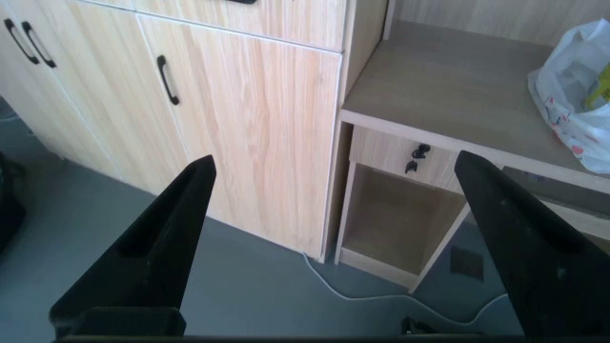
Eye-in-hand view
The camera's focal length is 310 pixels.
* **measured depth of the spot at pixel [121, 108]:** 836 millimeters.
* **sensor-to-spot at pixel [41, 256] distance:** 1089 millimeters.
* **the spot at pixel [279, 292] to the spot at pixel [121, 108] straight line:** 711 millimeters.
